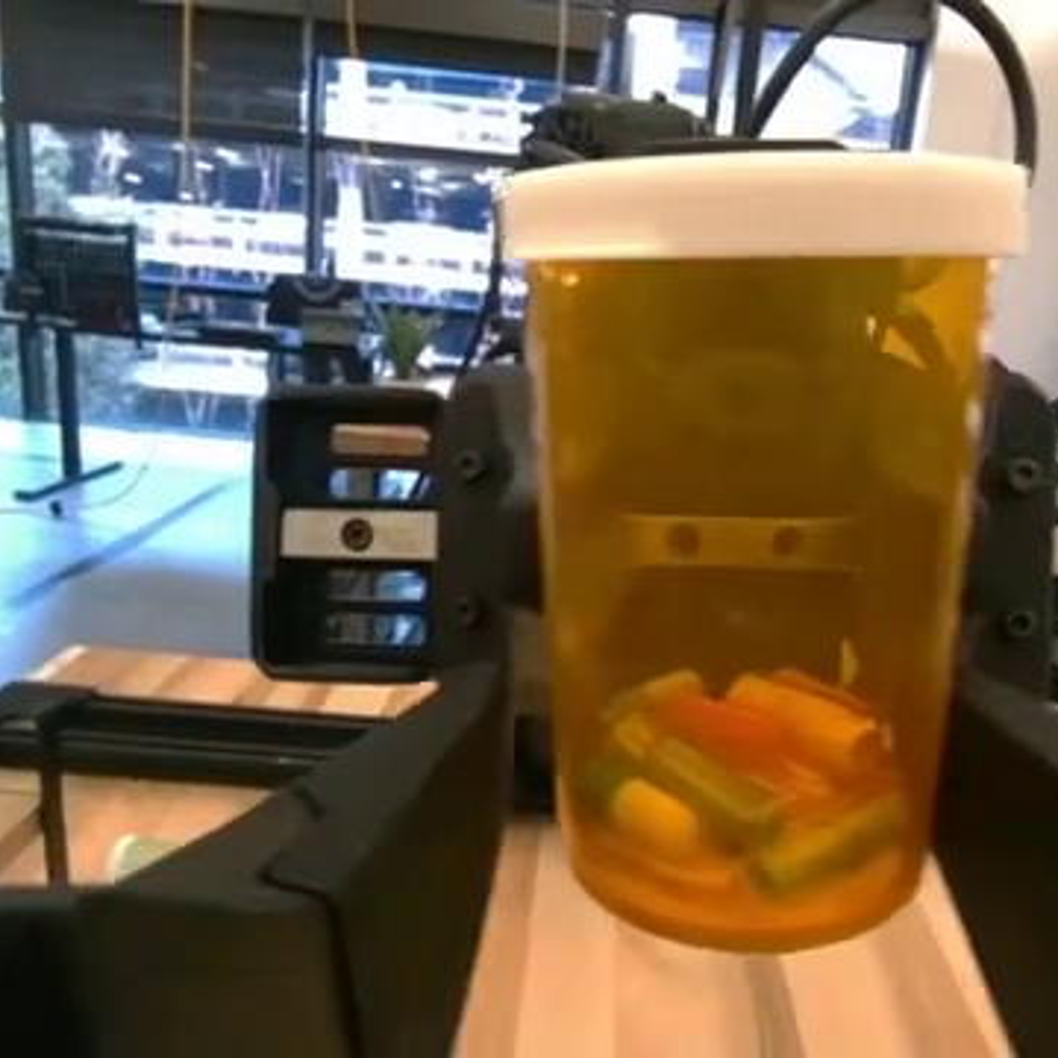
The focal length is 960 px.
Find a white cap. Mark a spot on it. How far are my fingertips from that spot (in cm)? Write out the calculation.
Where the fingertips would meet: at (706, 704), depth ≈ 11.0 cm
White cap: at (742, 204), depth ≈ 6.9 cm
Ahead = object depth − fingertip depth = 6.9 − 11.0 = -4.1 cm
Right of the fingertips ≈ -0.1 cm
Down from the fingertips ≈ -4.3 cm
Distance = √(ahead² + right² + down²) = √((-4.1)² + (-0.1)² + (-4.3)²) = 5.9 cm
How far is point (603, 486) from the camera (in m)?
0.081
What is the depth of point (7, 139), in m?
3.936
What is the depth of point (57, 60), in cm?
387.7
